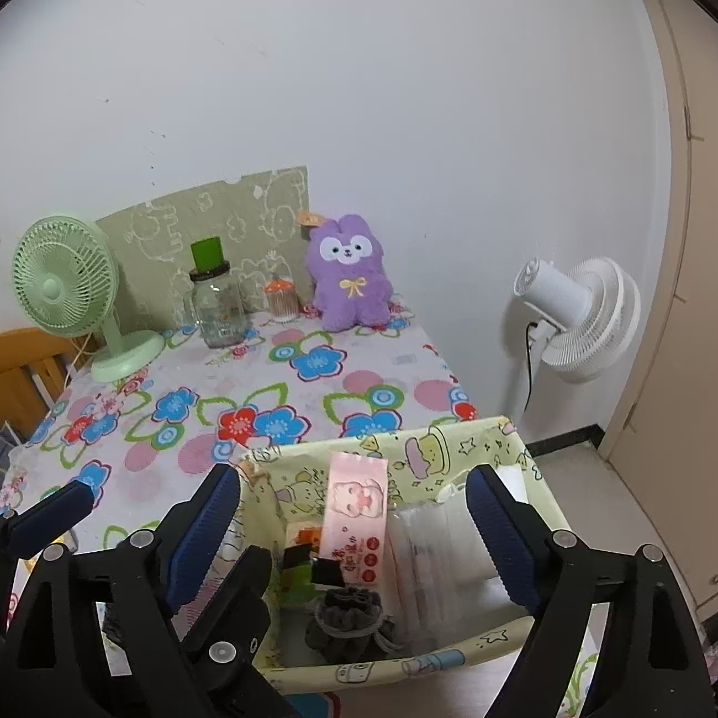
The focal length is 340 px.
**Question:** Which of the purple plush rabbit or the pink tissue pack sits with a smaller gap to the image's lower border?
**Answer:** the pink tissue pack

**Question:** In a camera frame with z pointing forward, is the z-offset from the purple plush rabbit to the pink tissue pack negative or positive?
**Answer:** negative

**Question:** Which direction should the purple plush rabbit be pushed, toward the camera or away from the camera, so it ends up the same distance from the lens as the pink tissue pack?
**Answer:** toward the camera

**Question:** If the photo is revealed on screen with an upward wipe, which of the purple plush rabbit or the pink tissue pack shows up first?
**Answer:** the pink tissue pack

